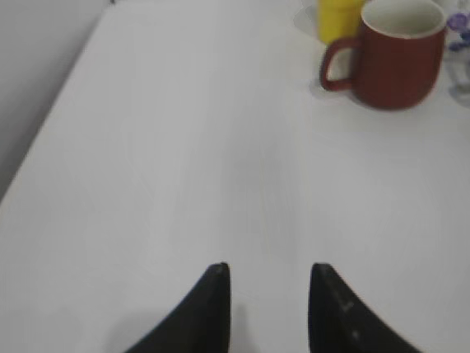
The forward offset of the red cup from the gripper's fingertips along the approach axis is 28cm.
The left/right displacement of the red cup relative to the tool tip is 12cm right.
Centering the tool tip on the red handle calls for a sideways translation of 8cm right.
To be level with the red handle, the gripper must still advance 34cm.
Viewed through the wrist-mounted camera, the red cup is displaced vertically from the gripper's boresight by 6cm up.
